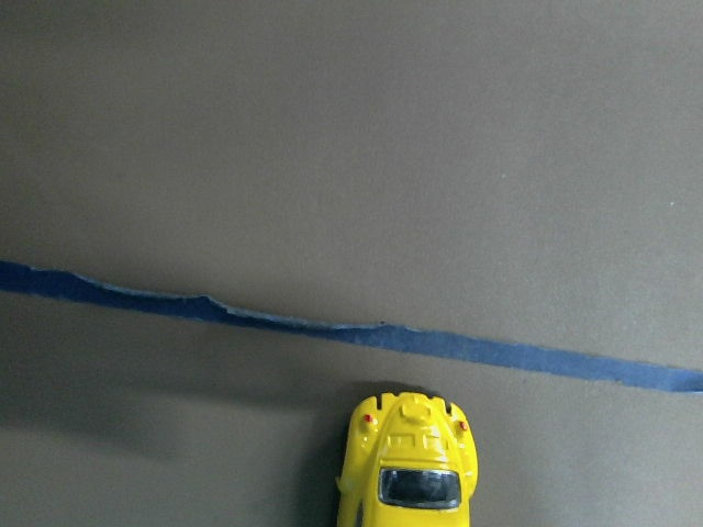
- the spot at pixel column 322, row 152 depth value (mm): 174
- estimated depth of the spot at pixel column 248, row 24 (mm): 166
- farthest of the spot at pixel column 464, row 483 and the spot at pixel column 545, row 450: spot at pixel column 545, row 450
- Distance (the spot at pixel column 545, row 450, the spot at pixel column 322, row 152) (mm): 140
